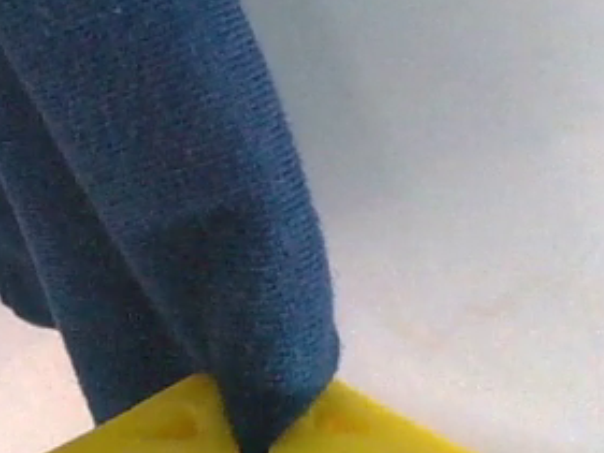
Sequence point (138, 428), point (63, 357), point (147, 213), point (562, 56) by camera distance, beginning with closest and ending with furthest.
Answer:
point (138, 428) → point (147, 213) → point (562, 56) → point (63, 357)

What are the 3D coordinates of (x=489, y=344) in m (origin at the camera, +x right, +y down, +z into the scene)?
(0.044, 0.027, 0.207)

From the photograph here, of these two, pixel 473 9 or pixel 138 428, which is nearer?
pixel 138 428

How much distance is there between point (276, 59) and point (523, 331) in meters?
0.086

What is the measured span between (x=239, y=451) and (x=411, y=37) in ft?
0.421

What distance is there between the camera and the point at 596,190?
18.0 centimetres

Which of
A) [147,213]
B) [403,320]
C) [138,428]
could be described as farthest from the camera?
[403,320]

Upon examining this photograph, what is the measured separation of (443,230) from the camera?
0.201 meters

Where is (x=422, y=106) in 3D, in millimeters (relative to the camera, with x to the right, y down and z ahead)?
(27, -27, 192)

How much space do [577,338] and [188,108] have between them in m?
0.130

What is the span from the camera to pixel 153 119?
0.098 meters

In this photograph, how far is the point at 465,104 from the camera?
186 millimetres

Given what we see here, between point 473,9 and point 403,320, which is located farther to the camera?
point 403,320

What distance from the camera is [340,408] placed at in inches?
3.40

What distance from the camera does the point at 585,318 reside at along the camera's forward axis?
0.193 meters

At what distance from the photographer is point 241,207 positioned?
96 mm

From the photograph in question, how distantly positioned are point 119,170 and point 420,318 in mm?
127

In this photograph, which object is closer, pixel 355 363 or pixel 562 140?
pixel 562 140

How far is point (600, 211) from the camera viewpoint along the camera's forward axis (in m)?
0.181

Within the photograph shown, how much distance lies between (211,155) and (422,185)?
0.110m

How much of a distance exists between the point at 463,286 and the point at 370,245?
0.024 meters

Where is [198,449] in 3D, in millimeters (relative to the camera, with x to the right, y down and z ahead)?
(-9, 20, 78)

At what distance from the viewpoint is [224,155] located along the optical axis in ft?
0.313
